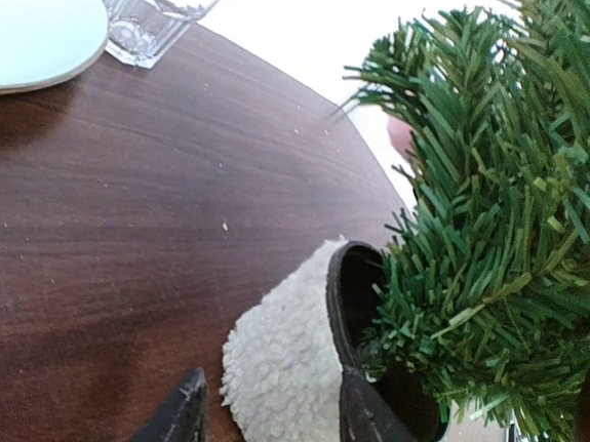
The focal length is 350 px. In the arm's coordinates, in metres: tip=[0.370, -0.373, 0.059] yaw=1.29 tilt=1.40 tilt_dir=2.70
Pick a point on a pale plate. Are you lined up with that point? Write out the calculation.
Pale plate: at (21, 26)
Where the gripper would land, going straight down: (187, 413)
Gap right in the image ≈ -0.168 m
Gap up in the image ≈ 0.133 m
Image right, in the arm's axes = (cos(yaw), sin(yaw)) = (cos(1.29), sin(1.29)) = (0.277, 0.961)
Image up, in the arm's axes = (-sin(yaw), cos(yaw)) = (-0.961, 0.277)
Move = gap right × image right + gap up × image up = -0.168 × (0.277, 0.961) + 0.133 × (-0.961, 0.277) = (-0.174, -0.125) m
New position = tip + move = (0.370, -0.373) + (-0.174, -0.125) = (0.196, -0.498) m
Distance to move = √((-0.174)² + (-0.125)²) = 0.214 m
Lined up (within 0.02 m)? 0.214 ≥ 0.02, so no
